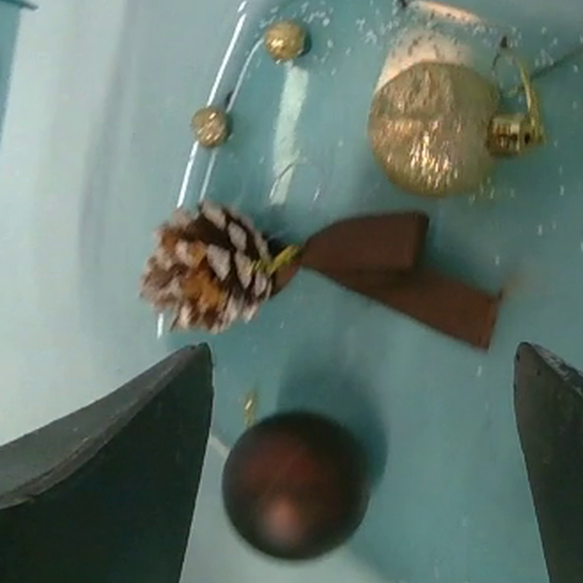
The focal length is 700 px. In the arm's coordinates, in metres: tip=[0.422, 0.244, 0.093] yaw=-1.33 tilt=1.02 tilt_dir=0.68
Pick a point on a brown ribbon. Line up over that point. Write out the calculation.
Brown ribbon: pixel (415, 284)
Where the gripper would land: (494, 337)
Offset right in the image ≈ -0.024 m
Offset up in the image ≈ 0.016 m
Image right, in the arm's axes = (cos(yaw), sin(yaw)) = (cos(-1.33), sin(-1.33)) = (0.238, -0.971)
Image up, in the arm's axes = (-sin(yaw), cos(yaw)) = (0.971, 0.238)
Move = offset right * image right + offset up * image up = -0.024 * (0.238, -0.971) + 0.016 * (0.971, 0.238) = (0.010, 0.027) m
Goal = tip + move = (0.422, 0.244) + (0.010, 0.027) = (0.432, 0.271) m
Length of the move = sqrt(0.010^2 + 0.027^2) = 0.029 m
Lined up before the move (within 0.02 m)? 0.029 >= 0.02, so no
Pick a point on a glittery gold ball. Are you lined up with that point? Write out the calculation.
Glittery gold ball: pixel (433, 126)
Where the gripper would land: (494, 337)
Offset right in the image ≈ -0.004 m
Offset up in the image ≈ 0.058 m
Image right, in the arm's axes = (cos(yaw), sin(yaw)) = (cos(-1.33), sin(-1.33)) = (0.238, -0.971)
Image up, in the arm's axes = (-sin(yaw), cos(yaw)) = (0.971, 0.238)
Move = offset right * image right + offset up * image up = -0.004 * (0.238, -0.971) + 0.058 * (0.971, 0.238) = (0.055, 0.018) m
Goal = tip + move = (0.422, 0.244) + (0.055, 0.018) = (0.477, 0.262) m
Length of the move = sqrt(0.055^2 + 0.018^2) = 0.058 m
Lined up (within 0.02 m)? 0.058 >= 0.02, so no
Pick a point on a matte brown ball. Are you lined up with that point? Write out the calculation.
Matte brown ball: pixel (296, 484)
Where the gripper would land: (494, 337)
Offset right in the image ≈ -0.047 m
Offset up in the image ≈ -0.042 m
Image right, in the arm's axes = (cos(yaw), sin(yaw)) = (cos(-1.33), sin(-1.33)) = (0.238, -0.971)
Image up, in the arm's axes = (-sin(yaw), cos(yaw)) = (0.971, 0.238)
Move = offset right * image right + offset up * image up = -0.047 * (0.238, -0.971) + (-0.042) * (0.971, 0.238) = (-0.052, 0.036) m
Goal = tip + move = (0.422, 0.244) + (-0.052, 0.036) = (0.370, 0.280) m
Length of the move = sqrt((-0.052)^2 + 0.036^2) = 0.063 m
Lined up (within 0.02 m)? 0.063 >= 0.02, so no
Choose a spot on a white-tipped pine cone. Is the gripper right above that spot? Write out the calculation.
White-tipped pine cone: pixel (211, 266)
Where the gripper would land: (494, 337)
Offset right in the image ≈ -0.083 m
Offset up in the image ≈ 0.022 m
Image right, in the arm's axes = (cos(yaw), sin(yaw)) = (cos(-1.33), sin(-1.33)) = (0.238, -0.971)
Image up, in the arm's axes = (-sin(yaw), cos(yaw)) = (0.971, 0.238)
Move = offset right * image right + offset up * image up = -0.083 * (0.238, -0.971) + 0.022 * (0.971, 0.238) = (0.002, 0.086) m
Goal = tip + move = (0.422, 0.244) + (0.002, 0.086) = (0.424, 0.330) m
Length of the move = sqrt(0.002^2 + 0.086^2) = 0.086 m
Lined up (within 0.02 m)? 0.086 >= 0.02, so no
